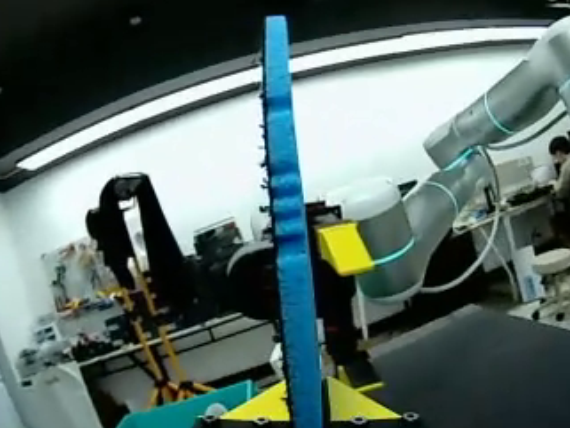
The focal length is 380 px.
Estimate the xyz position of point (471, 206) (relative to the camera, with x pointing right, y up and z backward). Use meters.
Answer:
(1.757, 0.085, -3.246)

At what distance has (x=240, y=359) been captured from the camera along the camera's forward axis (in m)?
3.082

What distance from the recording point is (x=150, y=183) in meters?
2.333

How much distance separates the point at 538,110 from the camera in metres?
0.459

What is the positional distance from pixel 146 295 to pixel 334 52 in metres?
2.468

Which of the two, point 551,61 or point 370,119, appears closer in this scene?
point 551,61

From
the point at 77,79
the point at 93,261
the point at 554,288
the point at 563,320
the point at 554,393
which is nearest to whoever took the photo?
the point at 554,393

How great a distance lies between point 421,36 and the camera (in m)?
3.081

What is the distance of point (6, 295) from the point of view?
2.654 m

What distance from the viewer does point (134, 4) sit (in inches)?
101.50

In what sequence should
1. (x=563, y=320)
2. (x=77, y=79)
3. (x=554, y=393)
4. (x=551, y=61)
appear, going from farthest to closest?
(x=77, y=79), (x=563, y=320), (x=554, y=393), (x=551, y=61)

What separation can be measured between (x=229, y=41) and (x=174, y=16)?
0.570 metres

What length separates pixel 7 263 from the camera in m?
2.846

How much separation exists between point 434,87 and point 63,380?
4269 millimetres

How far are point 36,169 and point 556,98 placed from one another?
395.2cm

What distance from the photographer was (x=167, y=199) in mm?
3181

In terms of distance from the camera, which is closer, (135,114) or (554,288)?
(554,288)

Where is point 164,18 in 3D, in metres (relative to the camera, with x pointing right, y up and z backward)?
(-1.089, 1.723, -2.873)

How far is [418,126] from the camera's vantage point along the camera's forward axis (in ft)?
11.132

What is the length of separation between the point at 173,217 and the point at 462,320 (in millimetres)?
2676

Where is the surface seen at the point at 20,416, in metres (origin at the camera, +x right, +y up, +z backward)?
(-2.313, -1.649, -2.253)

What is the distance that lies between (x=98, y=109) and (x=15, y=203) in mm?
1425

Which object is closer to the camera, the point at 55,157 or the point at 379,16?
the point at 55,157
